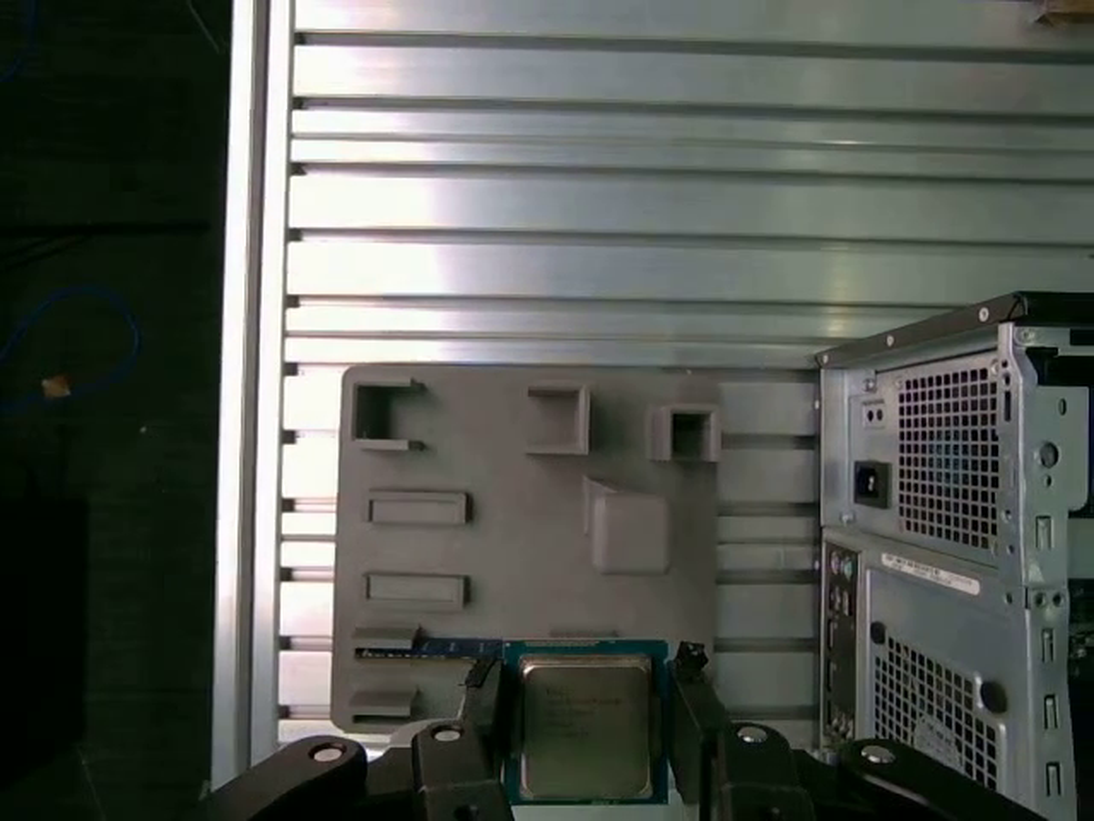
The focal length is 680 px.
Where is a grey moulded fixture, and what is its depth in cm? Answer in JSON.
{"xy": [513, 462], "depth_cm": 39.2}
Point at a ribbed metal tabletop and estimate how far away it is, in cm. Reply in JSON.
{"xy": [599, 173], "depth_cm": 40.6}
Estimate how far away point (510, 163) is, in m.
0.405
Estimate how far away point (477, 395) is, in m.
0.393
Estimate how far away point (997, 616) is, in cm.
24.2
